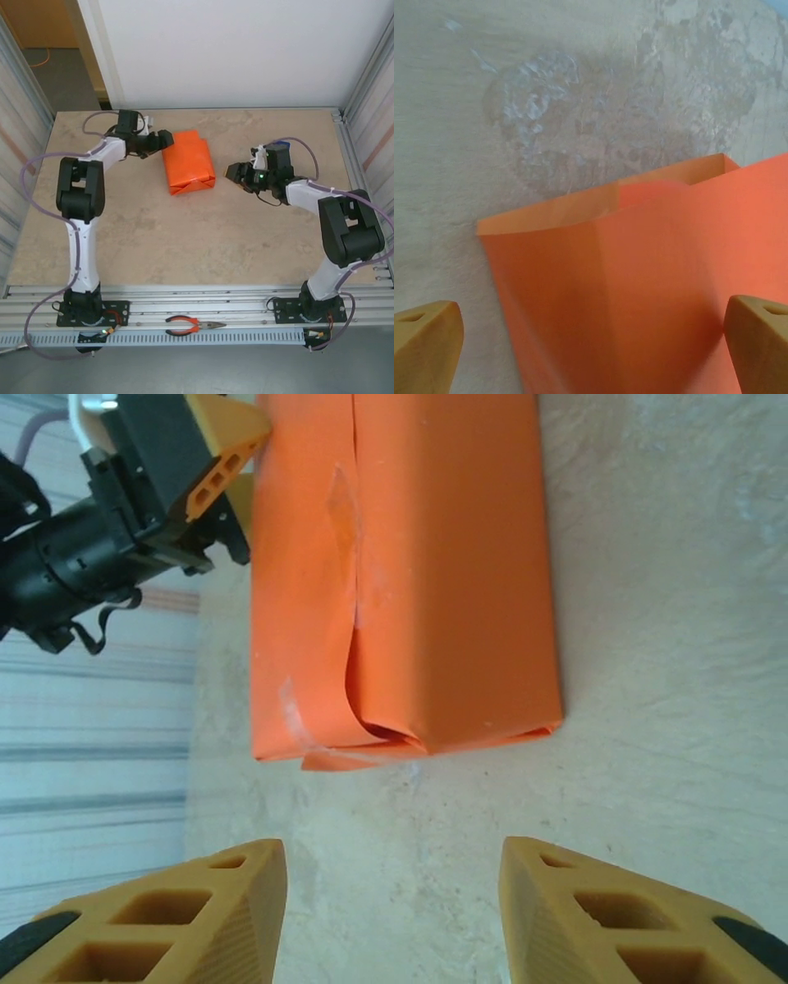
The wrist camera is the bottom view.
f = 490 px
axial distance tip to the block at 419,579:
7.7 centimeters
